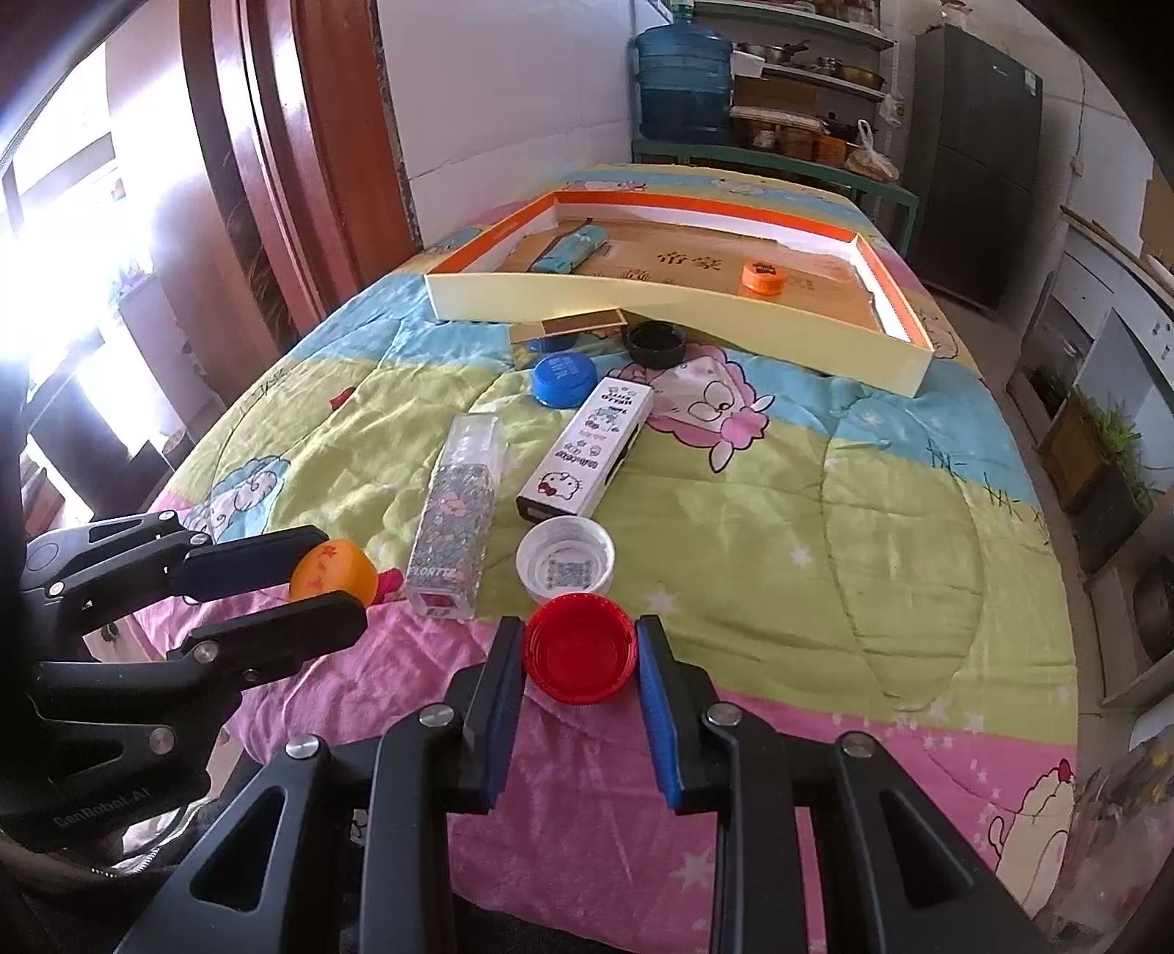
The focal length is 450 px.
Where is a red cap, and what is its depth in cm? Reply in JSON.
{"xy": [580, 641], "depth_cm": 11.7}
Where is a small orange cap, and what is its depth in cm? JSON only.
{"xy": [336, 564], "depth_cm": 12.2}
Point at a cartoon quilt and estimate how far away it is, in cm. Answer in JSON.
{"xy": [845, 548], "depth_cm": 14.5}
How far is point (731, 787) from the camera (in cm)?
6.1
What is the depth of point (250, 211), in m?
0.306
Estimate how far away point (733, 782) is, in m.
0.061
